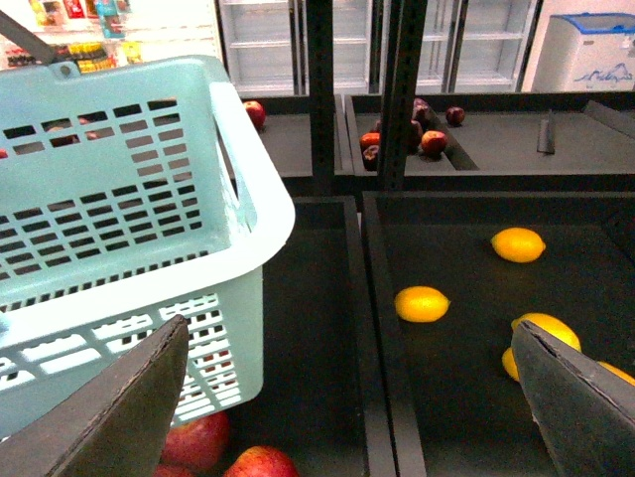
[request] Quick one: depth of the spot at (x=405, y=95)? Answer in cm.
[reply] 77.4 centimetres
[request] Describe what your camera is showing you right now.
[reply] A pale green slotted basket stands on the left of a dark, divided display with loose yellow fruits on the right, red fruits near the bottom and further back, and white shelving behind.
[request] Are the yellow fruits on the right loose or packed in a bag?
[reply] They are lying loose on the dark surface.
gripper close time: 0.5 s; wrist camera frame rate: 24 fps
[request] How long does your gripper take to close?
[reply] My gripper takes 0.5 s to close.
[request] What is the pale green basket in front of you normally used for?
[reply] It is normally used for holding and carrying items such as groceries.
